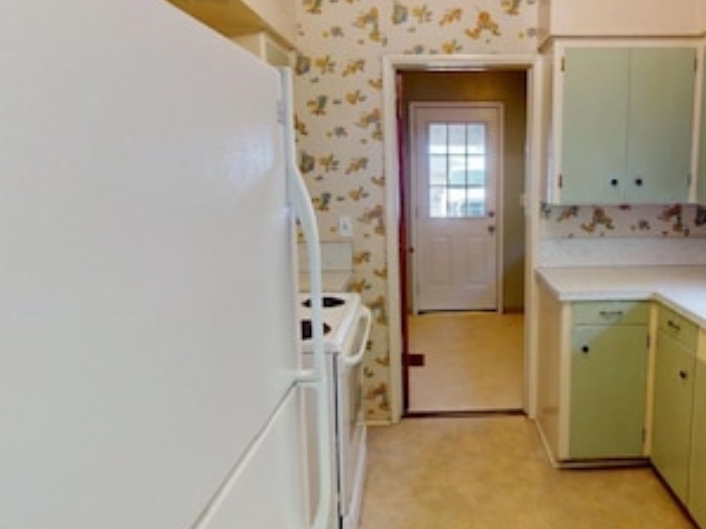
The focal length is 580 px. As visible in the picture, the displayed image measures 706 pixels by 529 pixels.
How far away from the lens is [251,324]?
3.26ft

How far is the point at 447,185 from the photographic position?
18.5ft

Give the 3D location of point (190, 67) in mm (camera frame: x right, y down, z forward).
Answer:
(-197, -252, 780)

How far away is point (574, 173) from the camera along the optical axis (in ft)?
8.85

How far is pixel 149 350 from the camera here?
67 centimetres

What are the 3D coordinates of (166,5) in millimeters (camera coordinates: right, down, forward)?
(-211, -308, 730)

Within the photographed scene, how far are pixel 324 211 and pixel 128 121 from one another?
2636 mm

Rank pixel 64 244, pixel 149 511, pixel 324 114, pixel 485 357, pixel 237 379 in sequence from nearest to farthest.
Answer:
1. pixel 64 244
2. pixel 149 511
3. pixel 237 379
4. pixel 324 114
5. pixel 485 357

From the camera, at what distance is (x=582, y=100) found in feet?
8.67

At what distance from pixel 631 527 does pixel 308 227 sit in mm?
1932

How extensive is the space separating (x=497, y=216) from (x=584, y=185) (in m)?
2.92

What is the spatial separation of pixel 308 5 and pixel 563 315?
2.08 m

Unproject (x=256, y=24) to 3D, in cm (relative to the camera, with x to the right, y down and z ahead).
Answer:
(-38, -101, 251)

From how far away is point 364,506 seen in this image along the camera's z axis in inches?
101

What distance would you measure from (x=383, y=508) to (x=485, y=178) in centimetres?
378

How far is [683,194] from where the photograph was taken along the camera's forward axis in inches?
103

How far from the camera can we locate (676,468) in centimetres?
227

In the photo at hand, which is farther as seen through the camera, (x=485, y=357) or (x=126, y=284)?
(x=485, y=357)

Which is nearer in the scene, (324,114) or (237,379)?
(237,379)

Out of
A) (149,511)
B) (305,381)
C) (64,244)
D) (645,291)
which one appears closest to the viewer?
(64,244)

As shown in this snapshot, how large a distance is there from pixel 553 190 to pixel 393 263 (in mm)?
977

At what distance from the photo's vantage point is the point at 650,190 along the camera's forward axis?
2.65 metres
